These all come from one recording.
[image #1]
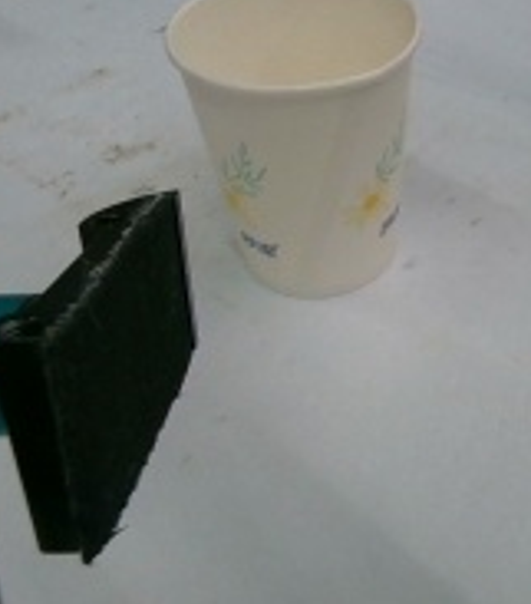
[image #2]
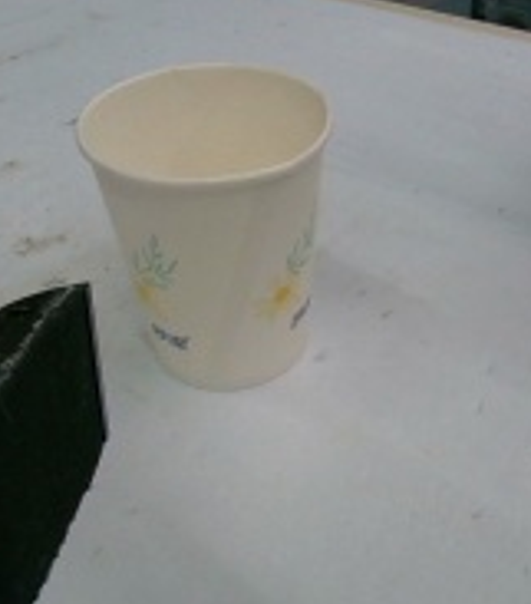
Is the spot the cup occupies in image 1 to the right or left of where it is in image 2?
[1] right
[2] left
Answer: 1
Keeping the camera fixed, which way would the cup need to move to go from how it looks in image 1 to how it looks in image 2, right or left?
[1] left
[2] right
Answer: 1
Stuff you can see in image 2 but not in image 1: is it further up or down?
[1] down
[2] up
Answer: 2
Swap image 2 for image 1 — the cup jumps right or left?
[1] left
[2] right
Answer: 2
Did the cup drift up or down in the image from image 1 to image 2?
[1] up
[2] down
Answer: 2
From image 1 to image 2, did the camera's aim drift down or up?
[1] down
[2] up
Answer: 2
